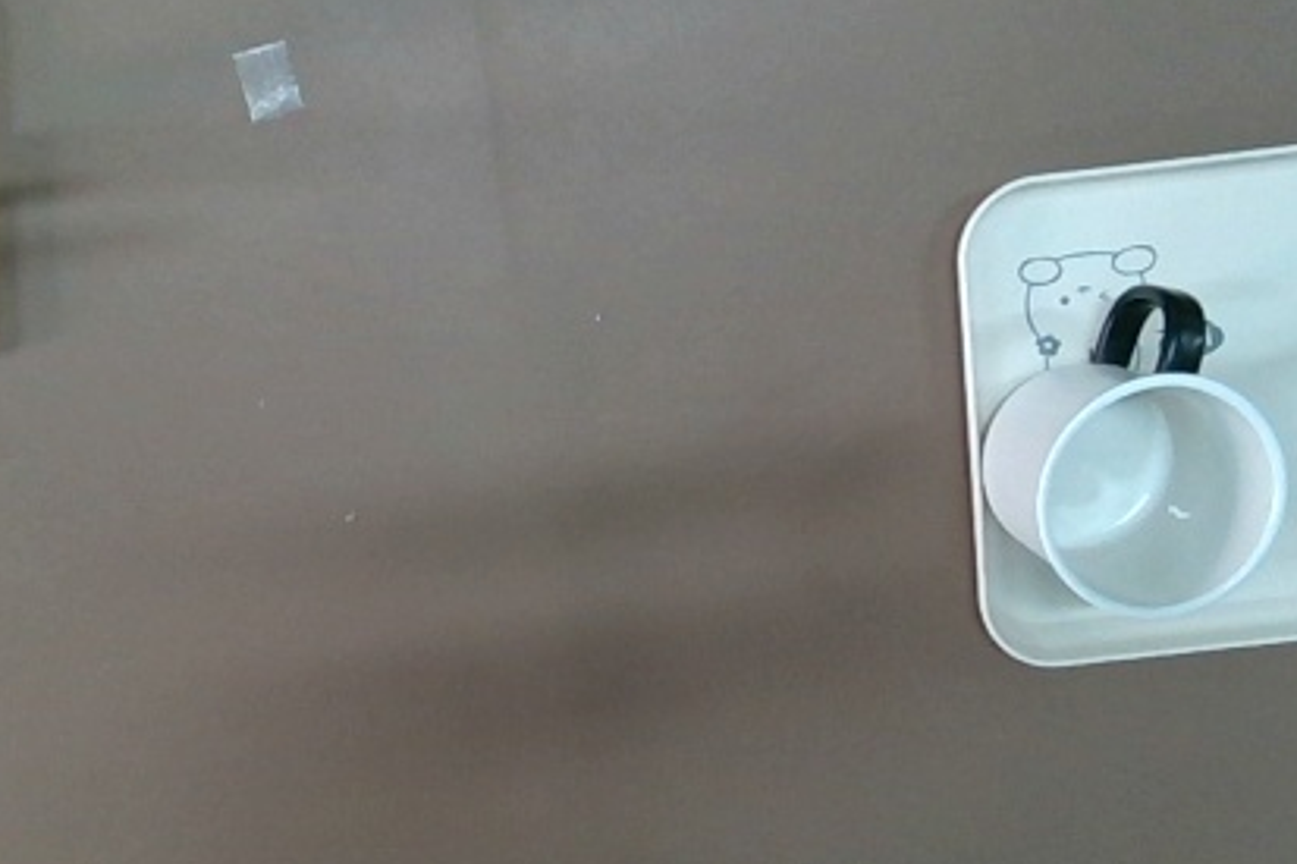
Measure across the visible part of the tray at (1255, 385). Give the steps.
Actual size ≈ 22.1 cm
Opposite edges: (1231, 155), (1283, 643)
Size in the image = √((1283 − 1231)² + (643 − 155)²) = 491 px
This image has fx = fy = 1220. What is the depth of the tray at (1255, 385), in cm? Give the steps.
Depth = focal length × actual size ÷ size in the image = 1220 × 22.1 ÷ 491 = 54.9 cm
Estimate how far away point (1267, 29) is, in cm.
51.0
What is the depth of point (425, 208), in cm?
53.0
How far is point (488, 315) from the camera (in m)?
0.537
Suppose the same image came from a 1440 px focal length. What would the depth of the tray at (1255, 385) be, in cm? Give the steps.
Depth = focal length × actual size ÷ size in the image = 1440 × 22.1 ÷ 491 = 64.8 cm
